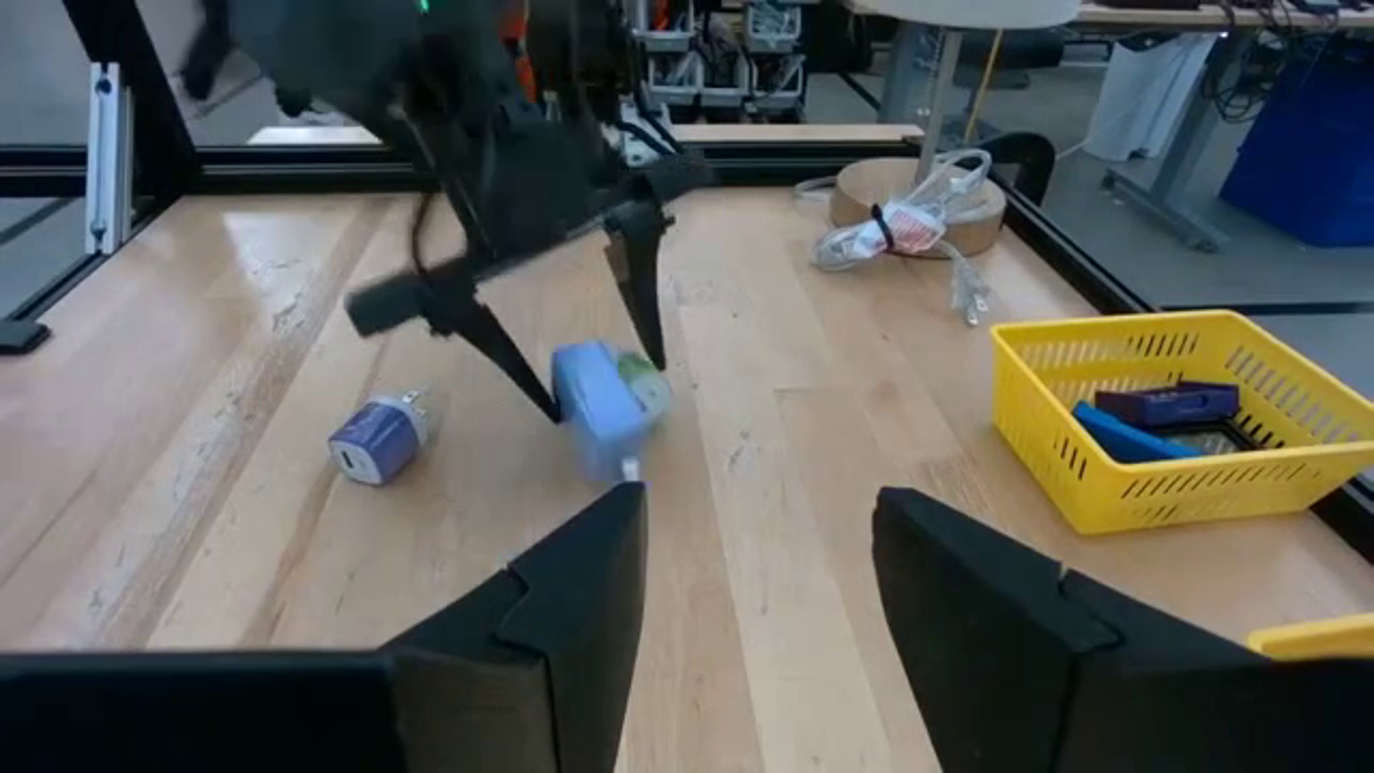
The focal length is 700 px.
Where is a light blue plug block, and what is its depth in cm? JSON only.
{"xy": [608, 419], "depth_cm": 33.4}
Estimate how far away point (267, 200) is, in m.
0.614
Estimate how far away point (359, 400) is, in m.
0.400
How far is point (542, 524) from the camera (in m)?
0.332
